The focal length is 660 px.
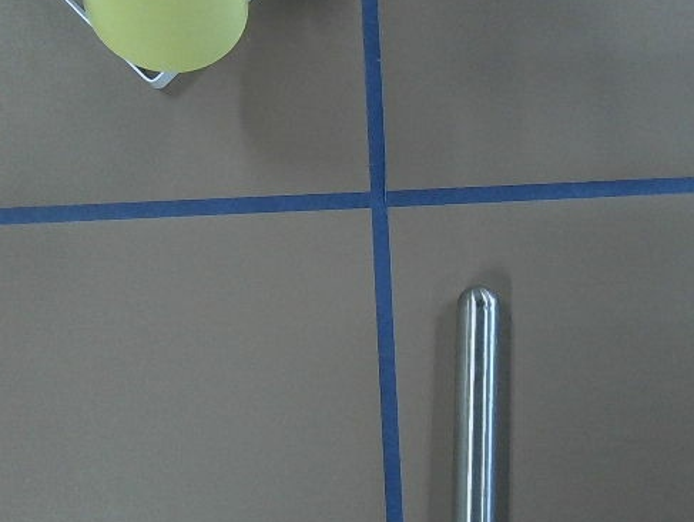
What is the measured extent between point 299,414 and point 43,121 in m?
0.23

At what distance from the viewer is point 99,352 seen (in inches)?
15.65

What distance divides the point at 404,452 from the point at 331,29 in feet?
0.84

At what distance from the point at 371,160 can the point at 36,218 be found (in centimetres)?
20.1

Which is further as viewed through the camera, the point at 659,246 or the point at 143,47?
the point at 659,246

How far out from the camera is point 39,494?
396mm

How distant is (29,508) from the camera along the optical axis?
396mm

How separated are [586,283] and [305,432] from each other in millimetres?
190

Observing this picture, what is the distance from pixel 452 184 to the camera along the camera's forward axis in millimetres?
396

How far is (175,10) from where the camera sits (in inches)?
11.13

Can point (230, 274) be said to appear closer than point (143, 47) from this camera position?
No

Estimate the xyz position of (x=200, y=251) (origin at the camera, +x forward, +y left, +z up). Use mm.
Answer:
(398, 87, 5)

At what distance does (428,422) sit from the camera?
1.284 feet

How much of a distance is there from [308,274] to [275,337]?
42 mm

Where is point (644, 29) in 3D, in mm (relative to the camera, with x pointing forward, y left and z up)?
(395, -180, 140)

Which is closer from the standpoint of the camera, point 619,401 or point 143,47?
point 143,47

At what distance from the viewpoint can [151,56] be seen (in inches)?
12.07

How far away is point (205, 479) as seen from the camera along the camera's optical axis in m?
0.39

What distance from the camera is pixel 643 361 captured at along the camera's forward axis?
1.277 feet

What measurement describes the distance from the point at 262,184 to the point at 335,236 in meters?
0.05

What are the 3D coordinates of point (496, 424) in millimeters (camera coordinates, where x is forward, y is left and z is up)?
(380, -87, -95)
